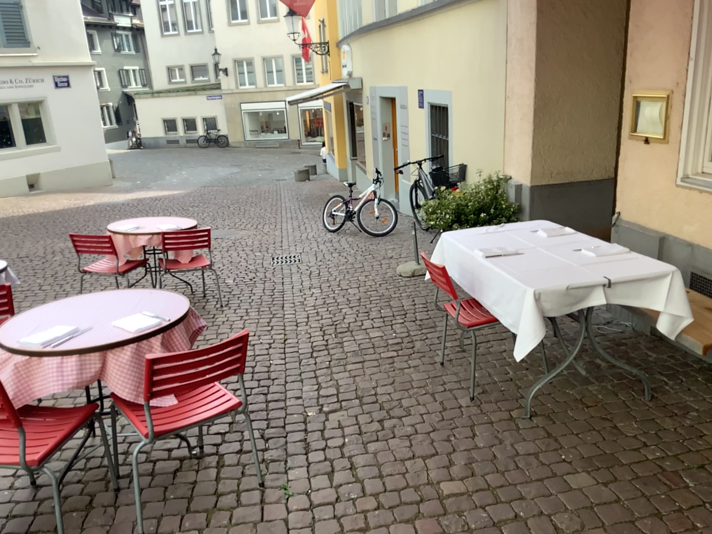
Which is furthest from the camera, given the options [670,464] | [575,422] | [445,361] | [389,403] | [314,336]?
[314,336]

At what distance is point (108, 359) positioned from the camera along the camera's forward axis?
2.38 meters

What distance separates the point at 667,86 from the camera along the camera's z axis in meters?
3.57

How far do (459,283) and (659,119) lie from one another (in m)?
1.62

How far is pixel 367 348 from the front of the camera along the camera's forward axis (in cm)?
420

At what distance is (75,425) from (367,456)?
4.22ft

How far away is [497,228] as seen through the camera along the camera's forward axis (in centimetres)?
395

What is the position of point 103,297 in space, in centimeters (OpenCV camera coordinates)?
(-124, 15, 296)

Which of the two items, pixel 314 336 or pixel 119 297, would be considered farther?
pixel 314 336

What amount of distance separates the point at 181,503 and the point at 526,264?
6.55ft

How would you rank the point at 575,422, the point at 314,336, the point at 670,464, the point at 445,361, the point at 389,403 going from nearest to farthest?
the point at 670,464, the point at 575,422, the point at 389,403, the point at 445,361, the point at 314,336

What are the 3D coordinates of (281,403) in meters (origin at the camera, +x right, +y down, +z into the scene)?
(-0.41, 0.80, 3.46)

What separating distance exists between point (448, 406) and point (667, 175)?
2.01 meters

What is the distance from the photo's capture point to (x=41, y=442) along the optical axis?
2355 millimetres

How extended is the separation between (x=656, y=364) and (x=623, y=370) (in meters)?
0.21

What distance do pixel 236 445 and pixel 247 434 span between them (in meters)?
0.13

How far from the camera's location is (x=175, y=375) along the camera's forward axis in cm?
242

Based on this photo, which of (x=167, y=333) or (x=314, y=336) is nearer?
(x=167, y=333)

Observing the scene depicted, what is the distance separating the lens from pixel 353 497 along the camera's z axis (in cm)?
246

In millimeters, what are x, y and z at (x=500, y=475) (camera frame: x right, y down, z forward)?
(642, 888, 2510)

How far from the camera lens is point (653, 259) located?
3574 mm

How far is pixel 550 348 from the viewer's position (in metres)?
3.42
